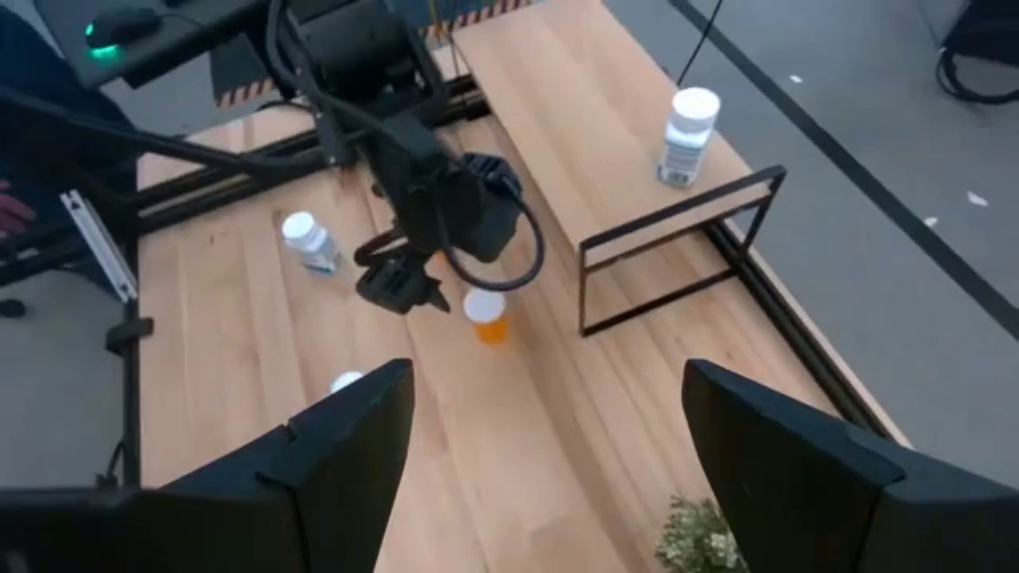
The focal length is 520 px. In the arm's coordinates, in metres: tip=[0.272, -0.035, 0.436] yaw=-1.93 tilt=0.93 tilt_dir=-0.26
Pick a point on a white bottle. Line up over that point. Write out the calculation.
White bottle: pixel (694, 101)
Where the gripper would land: (577, 562)
Gap right in the picture ≈ 0.128 m
Gap up in the picture ≈ 0.334 m
Picture right, in the arm's axes = (cos(yaw), sin(yaw)) = (cos(-1.93), sin(-1.93)) = (-0.352, -0.936)
Picture up, in the arm's axes = (-sin(yaw), cos(yaw)) = (0.936, -0.352)
Move = gap right · picture right + gap up · picture up = 0.128 · (-0.352, -0.936) + 0.334 · (0.936, -0.352) = (0.268, -0.237) m
New position = tip + move = (0.272, -0.035) + (0.268, -0.237) = (0.540, -0.272) m
Length of the move = √(0.268² + (-0.237)²) = 0.358 m
Already lined up (within 0.02 m)? 0.358 ≥ 0.02, so no
